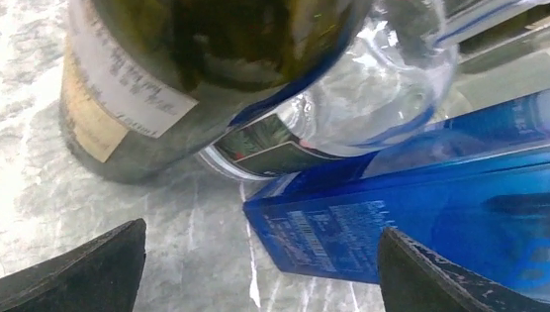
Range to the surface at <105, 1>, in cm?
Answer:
Roughly 9.5 cm.
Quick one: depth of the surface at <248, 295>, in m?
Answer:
Close to 0.288 m.
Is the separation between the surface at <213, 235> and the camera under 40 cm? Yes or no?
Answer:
yes
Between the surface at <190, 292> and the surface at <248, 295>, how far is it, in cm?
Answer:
Estimated: 4.1 cm.
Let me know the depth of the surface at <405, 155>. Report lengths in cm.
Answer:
I'd estimate 18.7 cm.
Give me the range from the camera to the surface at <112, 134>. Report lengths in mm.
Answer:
The depth is 161 mm.
